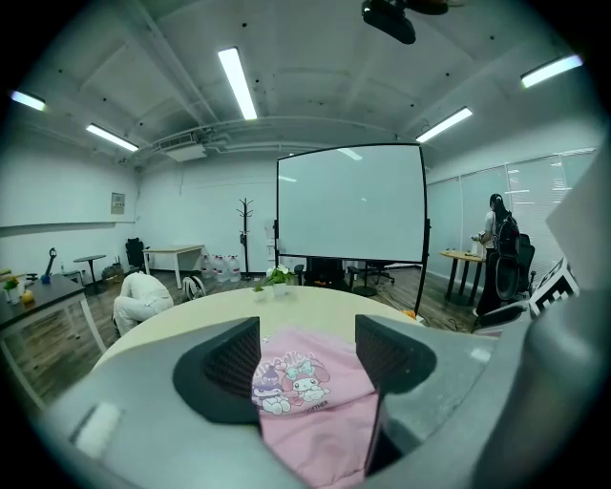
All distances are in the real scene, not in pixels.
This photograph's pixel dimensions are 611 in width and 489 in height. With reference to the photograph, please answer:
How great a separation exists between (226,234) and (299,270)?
2.385 m

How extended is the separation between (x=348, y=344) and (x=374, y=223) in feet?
2.815

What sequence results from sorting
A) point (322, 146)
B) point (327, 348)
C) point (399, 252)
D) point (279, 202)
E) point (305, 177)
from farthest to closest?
point (322, 146) → point (279, 202) → point (305, 177) → point (399, 252) → point (327, 348)

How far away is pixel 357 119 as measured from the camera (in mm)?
2614

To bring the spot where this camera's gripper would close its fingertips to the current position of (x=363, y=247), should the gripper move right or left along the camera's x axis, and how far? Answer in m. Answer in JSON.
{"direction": "right", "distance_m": 0.408}

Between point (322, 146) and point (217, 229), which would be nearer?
point (322, 146)

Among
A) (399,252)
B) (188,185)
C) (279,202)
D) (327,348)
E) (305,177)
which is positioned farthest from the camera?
(188,185)

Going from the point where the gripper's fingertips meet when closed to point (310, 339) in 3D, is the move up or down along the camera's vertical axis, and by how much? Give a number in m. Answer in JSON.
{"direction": "down", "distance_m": 0.213}

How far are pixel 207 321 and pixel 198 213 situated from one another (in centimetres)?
346.1

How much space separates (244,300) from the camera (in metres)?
0.605

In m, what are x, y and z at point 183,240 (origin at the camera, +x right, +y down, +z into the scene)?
(-3.015, -0.160, 2.884)

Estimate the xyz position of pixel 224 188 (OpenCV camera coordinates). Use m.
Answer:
(-1.876, -1.322, 2.886)

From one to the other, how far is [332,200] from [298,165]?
0.431 metres

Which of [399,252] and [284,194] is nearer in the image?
[399,252]

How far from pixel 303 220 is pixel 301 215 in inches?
1.71

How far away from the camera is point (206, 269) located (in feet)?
9.401

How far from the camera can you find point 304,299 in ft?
2.090

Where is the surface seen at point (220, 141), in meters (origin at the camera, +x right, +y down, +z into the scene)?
(-1.758, -2.114, 2.258)

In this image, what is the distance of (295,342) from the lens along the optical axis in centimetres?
35.7

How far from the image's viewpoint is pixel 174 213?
279.9 centimetres

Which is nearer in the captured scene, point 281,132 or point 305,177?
point 305,177

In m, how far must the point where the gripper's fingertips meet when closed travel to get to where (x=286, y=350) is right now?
0.309

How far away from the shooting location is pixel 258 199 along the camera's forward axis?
296.6 cm

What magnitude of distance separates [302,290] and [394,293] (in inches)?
85.66

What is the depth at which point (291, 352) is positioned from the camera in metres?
0.309

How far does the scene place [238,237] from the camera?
298.2cm

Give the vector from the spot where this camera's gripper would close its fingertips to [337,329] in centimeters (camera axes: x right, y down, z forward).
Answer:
(8.8, 21.2, 31.2)
